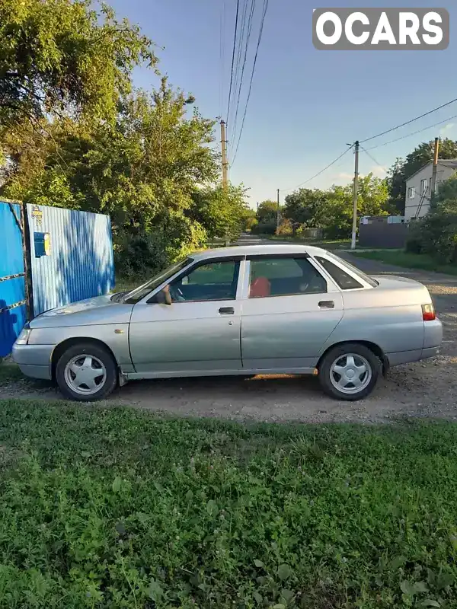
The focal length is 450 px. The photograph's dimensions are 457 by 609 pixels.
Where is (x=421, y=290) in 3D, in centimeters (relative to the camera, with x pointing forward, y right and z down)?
(500, 213, -16)

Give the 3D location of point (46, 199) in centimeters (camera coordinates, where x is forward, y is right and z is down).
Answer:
(1466, -588, -339)

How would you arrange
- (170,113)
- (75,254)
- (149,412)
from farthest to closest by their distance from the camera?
(170,113)
(75,254)
(149,412)

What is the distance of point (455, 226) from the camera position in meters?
17.9

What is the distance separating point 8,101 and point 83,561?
12160 mm

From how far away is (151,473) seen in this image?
3320 millimetres

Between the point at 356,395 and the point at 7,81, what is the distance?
1120 centimetres

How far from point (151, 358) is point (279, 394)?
1.50 meters

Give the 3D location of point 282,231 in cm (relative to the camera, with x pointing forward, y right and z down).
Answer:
(6462, 776, -1048)

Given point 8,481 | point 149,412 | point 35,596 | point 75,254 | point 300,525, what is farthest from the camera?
point 75,254

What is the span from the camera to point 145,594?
2.24 metres

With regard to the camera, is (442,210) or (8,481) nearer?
(8,481)

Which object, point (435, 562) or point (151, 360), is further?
point (151, 360)

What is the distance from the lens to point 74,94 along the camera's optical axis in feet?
38.3

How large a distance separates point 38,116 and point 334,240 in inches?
1532

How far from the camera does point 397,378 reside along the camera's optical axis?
5602mm

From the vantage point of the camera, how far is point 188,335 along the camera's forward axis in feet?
15.5

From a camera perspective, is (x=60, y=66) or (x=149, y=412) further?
(x=60, y=66)

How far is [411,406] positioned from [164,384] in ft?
9.15

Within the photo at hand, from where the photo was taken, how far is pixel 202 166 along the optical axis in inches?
718

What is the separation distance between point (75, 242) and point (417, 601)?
9244 millimetres

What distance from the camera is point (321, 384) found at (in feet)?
16.5

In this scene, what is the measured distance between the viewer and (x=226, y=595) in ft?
7.43
